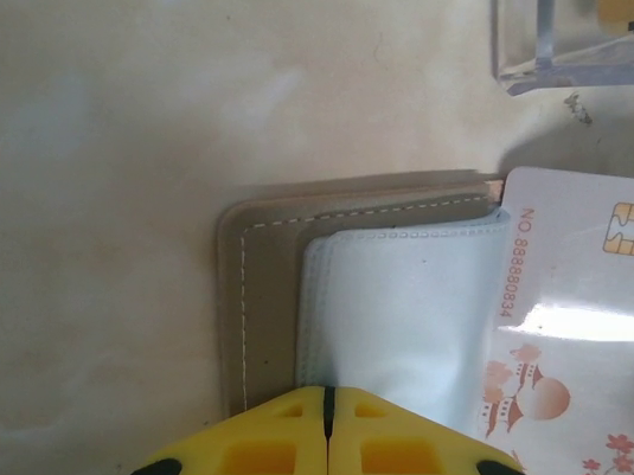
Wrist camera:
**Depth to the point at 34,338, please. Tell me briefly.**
Roughly 6.8 centimeters.

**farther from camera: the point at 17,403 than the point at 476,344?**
no

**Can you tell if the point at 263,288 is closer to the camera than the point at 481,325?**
yes

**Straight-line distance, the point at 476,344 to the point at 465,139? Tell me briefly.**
4.7 centimeters or so.

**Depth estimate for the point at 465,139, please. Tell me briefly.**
Maybe 9.6 centimeters.

